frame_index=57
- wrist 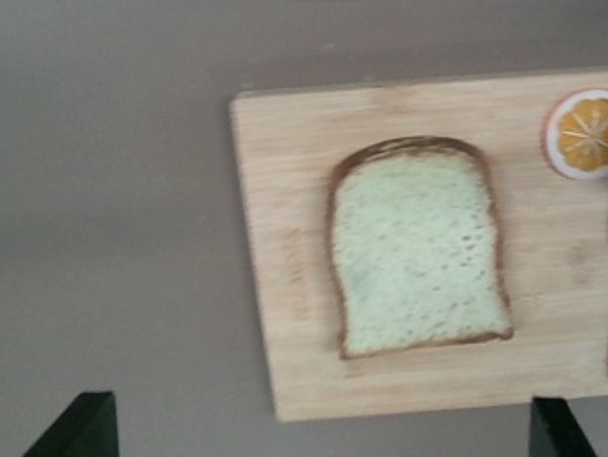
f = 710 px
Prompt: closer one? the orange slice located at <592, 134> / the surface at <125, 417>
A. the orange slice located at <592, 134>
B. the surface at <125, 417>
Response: A.

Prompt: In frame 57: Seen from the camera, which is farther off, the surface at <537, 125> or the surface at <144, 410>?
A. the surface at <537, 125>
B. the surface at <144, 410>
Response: B.

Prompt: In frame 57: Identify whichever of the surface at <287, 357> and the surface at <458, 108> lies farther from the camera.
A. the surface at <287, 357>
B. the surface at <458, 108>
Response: A.

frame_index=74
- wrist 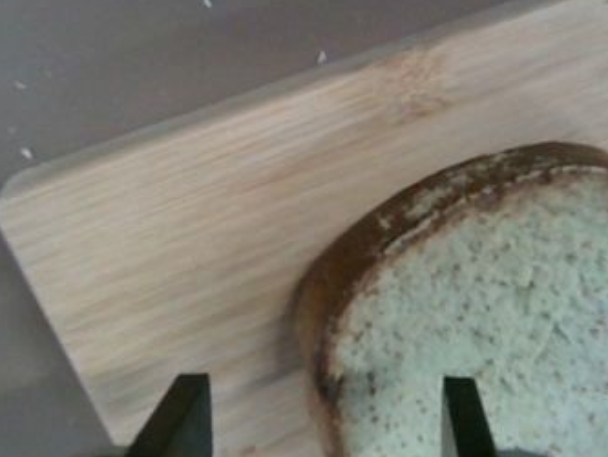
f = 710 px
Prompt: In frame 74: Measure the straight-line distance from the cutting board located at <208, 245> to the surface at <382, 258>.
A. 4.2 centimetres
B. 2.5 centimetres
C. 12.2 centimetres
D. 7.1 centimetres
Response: A.

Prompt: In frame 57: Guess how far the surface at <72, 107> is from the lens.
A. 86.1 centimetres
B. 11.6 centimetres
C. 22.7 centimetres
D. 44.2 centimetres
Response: D.

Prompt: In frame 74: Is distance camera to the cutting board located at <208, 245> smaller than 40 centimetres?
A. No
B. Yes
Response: B.

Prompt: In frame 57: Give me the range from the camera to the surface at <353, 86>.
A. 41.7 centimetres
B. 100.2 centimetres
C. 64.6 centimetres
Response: A.

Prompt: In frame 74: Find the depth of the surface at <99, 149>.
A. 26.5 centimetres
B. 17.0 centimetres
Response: B.

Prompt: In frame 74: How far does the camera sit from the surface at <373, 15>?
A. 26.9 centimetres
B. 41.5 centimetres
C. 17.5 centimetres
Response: C.

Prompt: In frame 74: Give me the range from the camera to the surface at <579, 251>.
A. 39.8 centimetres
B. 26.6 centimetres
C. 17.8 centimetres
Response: C.

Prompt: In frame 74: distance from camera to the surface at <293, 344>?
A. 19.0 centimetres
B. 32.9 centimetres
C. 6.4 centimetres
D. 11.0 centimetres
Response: A.

